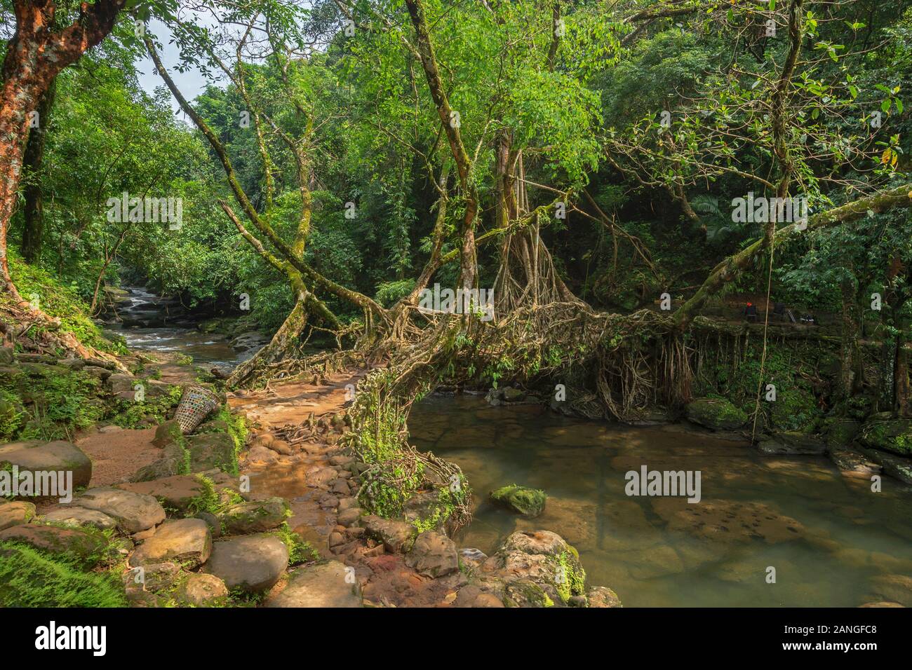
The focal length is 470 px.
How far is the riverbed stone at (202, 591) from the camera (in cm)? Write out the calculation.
Edge pixels: (176, 592), (228, 592)
Actual span ≈ 29.7 cm
Span in the image = 228 − 176 = 52 px
Distance from the camera = focal length × actual span / span in the image = 470 × 29.7 / 52 = 268.4 cm
